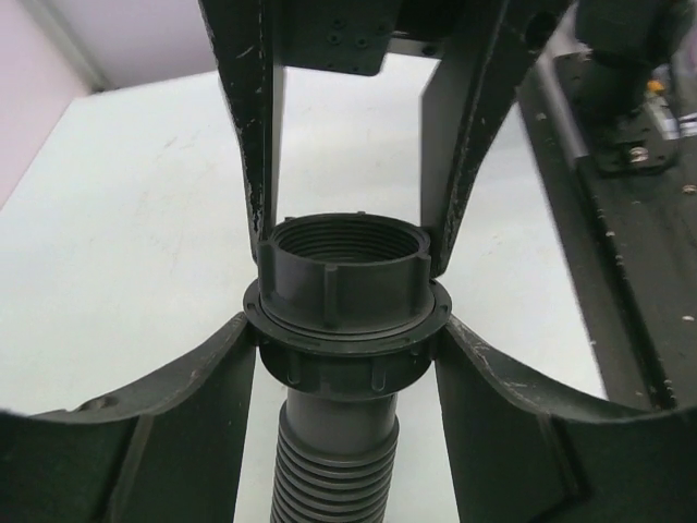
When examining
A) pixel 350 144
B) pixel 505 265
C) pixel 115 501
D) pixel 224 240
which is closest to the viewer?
pixel 115 501

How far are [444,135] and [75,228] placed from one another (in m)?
0.551

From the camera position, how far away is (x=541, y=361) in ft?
1.083

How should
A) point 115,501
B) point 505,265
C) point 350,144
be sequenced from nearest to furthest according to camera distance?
1. point 115,501
2. point 505,265
3. point 350,144

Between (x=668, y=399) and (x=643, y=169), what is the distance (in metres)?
0.220

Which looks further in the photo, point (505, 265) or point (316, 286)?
point (505, 265)

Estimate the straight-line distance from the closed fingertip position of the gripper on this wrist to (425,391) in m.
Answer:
0.212

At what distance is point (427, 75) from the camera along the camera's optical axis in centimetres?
56.8

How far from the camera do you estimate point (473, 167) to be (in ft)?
0.438

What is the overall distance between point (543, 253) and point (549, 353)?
97mm

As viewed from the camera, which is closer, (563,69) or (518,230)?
(518,230)

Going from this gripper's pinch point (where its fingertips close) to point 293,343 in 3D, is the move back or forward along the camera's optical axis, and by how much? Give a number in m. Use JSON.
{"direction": "back", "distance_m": 0.025}

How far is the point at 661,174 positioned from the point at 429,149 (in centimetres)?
36.4

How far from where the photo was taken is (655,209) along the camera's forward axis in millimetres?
376

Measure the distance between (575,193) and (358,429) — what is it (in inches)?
14.51

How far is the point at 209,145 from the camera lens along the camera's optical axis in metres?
0.576

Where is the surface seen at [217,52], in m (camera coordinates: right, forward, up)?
(-0.037, 0.117, 0.059)

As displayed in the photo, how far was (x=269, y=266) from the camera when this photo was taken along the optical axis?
0.441 ft

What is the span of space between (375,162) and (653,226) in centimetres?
28.1

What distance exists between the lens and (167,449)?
0.073 metres

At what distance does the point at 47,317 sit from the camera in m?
0.460

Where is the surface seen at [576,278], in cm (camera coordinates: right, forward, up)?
(19.2, 36.3, -1.1)

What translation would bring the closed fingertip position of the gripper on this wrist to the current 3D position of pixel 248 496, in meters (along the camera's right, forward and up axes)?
(-0.076, 0.167, -0.156)

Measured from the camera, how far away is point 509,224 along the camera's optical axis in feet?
1.338

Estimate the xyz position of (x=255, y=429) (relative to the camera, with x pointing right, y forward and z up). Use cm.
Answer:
(-7.9, 34.4, -13.4)

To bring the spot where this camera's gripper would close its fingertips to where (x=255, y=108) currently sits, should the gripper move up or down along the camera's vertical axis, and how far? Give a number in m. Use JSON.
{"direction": "up", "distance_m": 0.064}
